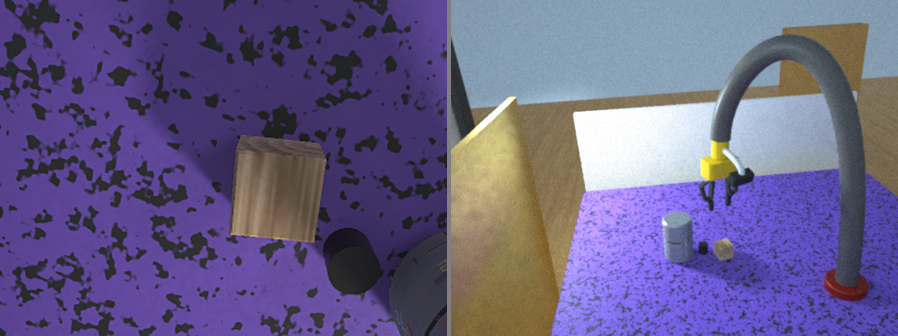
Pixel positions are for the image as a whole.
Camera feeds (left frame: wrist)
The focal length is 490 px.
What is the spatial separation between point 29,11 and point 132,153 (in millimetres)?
75

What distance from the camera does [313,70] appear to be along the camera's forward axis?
0.226 metres

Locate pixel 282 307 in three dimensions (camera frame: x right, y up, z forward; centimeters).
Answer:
(3.2, -7.4, 25.7)

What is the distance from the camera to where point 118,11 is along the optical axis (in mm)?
229

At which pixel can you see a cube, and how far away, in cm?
[277, 189], 20.3 cm

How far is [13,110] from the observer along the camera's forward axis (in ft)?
0.804

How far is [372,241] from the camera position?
243mm

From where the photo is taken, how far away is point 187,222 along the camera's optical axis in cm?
25.0

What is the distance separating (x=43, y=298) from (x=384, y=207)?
0.185 meters

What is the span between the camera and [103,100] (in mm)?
240

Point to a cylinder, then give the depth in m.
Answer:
(351, 261), 0.221 m

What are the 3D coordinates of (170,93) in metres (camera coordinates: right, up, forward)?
(-0.024, 0.034, 0.236)

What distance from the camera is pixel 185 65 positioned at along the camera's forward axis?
0.761 ft

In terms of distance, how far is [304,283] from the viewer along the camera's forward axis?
252 mm
